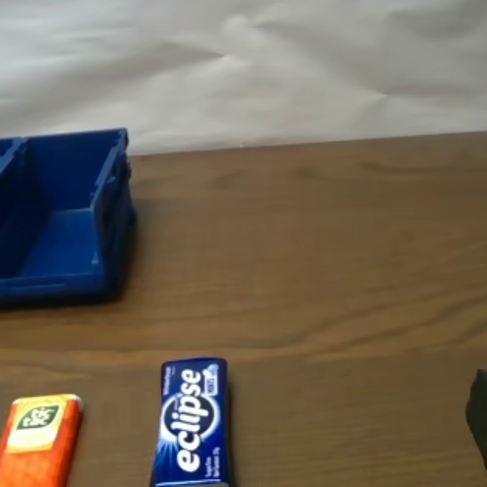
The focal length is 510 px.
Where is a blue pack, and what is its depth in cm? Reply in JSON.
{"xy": [194, 455], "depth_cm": 24.6}
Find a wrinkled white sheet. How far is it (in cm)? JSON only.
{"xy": [211, 37], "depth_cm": 55.2}
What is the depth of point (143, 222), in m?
0.48
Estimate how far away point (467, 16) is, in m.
0.55
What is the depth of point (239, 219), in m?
0.48
